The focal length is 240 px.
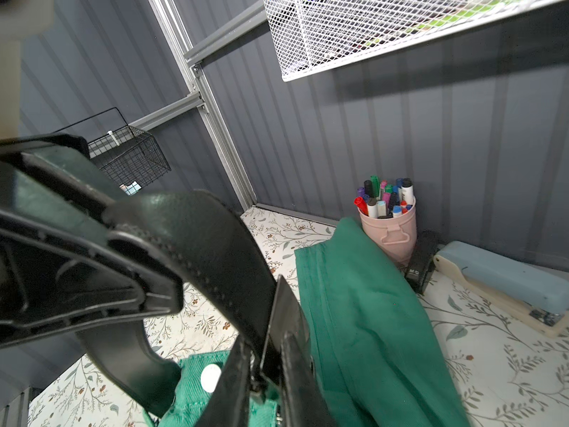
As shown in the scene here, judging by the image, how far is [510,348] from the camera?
1.070 feet

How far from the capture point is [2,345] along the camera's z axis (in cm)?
8.2

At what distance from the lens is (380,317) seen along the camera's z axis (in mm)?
379

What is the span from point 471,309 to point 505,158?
20.8 centimetres

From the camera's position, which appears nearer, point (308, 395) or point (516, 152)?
point (308, 395)

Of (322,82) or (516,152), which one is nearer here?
(516,152)

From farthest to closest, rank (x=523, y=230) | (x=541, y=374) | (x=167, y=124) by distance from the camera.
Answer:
(x=167, y=124) > (x=523, y=230) > (x=541, y=374)

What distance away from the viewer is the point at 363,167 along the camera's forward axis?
0.516 metres

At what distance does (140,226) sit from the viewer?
7.2cm

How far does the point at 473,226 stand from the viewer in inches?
17.38

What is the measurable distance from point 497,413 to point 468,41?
1.345 feet

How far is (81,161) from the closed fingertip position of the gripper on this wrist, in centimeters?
10.8

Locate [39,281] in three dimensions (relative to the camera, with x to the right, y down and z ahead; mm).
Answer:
(-95, 25, 86)

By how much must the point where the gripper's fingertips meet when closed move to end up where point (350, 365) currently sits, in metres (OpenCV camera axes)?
(0.098, 0.150, 0.252)

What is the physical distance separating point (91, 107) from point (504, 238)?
863 millimetres

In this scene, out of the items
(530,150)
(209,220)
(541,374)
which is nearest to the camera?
(209,220)

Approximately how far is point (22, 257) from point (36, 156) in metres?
0.036

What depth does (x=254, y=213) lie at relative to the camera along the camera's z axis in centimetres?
81.1

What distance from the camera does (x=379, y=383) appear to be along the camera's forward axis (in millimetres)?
308

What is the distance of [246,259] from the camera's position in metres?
0.092

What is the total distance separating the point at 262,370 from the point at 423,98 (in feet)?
1.412

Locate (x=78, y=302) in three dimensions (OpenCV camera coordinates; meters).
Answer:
(-0.077, 0.031, 0.085)

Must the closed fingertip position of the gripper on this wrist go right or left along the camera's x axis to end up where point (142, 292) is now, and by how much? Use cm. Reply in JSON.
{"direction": "left", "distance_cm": 4.3}

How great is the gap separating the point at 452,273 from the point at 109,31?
848mm

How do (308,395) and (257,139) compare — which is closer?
(308,395)

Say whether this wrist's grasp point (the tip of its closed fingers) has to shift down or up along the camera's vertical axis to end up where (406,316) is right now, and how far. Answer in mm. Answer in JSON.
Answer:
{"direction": "down", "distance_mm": 90}

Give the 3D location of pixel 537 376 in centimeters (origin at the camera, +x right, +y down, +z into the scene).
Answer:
(29.0, 17.5, 30.0)
